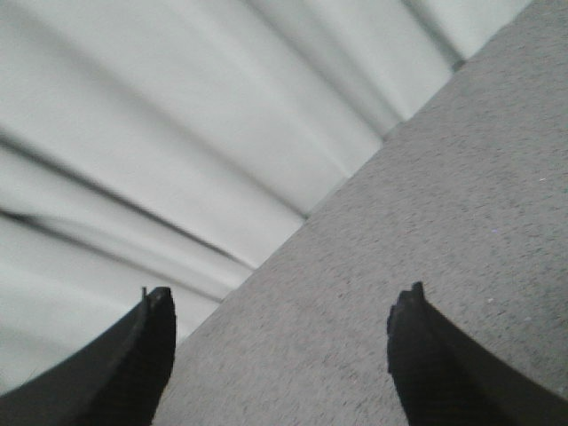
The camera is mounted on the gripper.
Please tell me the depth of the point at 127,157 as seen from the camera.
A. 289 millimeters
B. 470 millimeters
B. 470 millimeters
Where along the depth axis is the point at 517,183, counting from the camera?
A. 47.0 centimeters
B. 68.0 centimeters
A. 47.0 centimeters
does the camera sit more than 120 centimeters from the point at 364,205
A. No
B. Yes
A. No
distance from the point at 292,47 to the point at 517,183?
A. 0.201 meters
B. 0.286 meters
B. 0.286 meters
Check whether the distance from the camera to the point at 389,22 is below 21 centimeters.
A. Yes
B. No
B. No
